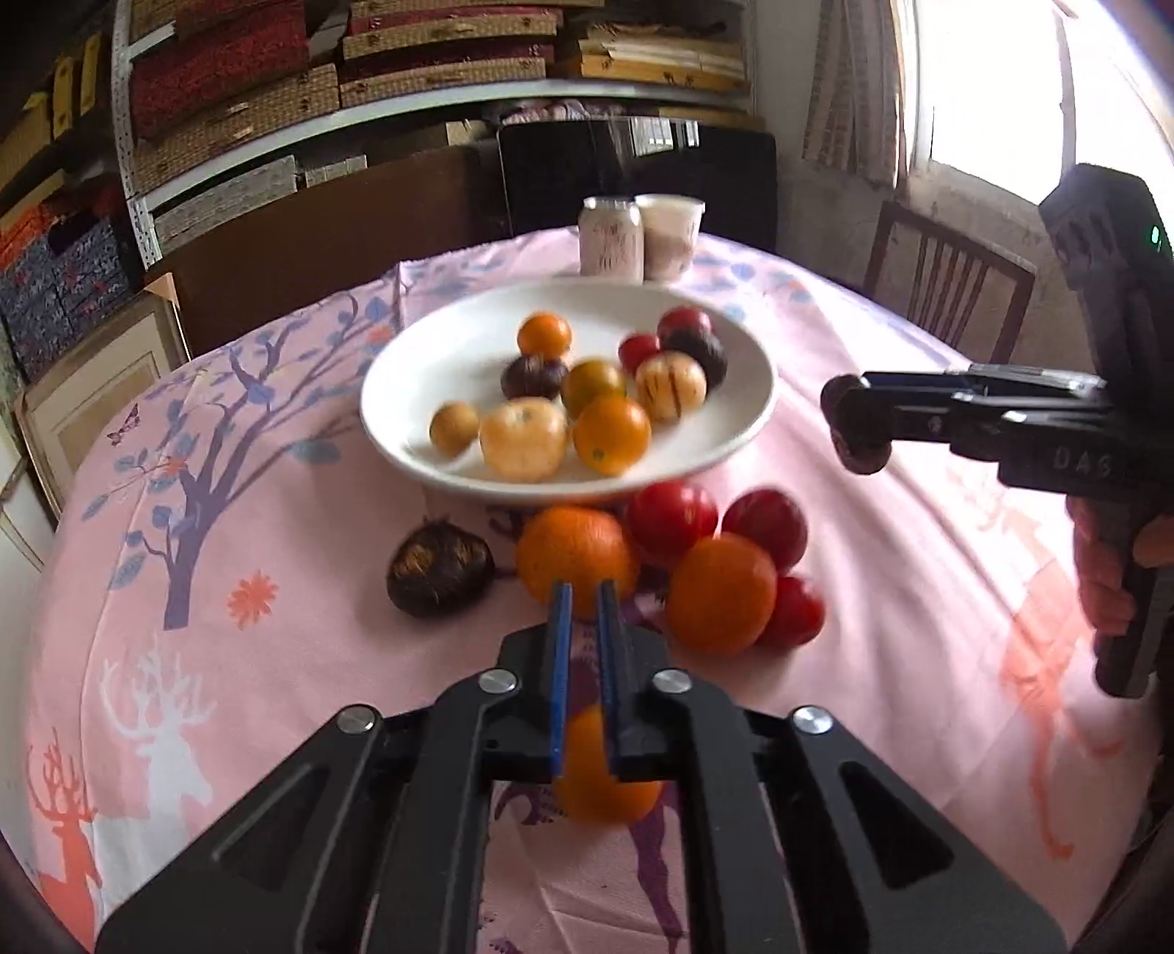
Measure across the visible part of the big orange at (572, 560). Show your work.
Real size ≈ 4.1 cm
Opposite edges: (526, 587), (625, 530)
Apparent size = √((625 - 526)² + (587 - 530)²) = 114 px
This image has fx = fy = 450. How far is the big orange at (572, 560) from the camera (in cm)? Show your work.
Depth = focal length × real size / apparent size = 450 × 4.1 / 114 = 16.2 cm
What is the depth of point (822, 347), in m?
0.32
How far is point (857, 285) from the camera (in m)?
1.21
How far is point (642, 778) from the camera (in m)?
0.07
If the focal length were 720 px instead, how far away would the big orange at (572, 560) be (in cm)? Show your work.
Depth = focal length × real size / apparent size = 720 × 4.1 / 114 = 25.9 cm
